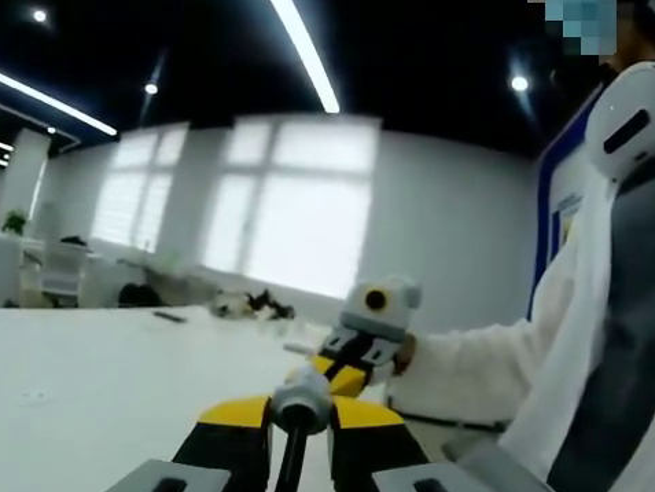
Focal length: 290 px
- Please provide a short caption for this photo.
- Gripper at a white table in an office
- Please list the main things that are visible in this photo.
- Gripper jaws, hand-held device, person, white table, windows, ceiling lights, plant
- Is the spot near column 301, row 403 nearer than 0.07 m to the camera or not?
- No
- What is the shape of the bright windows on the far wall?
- Rectangular
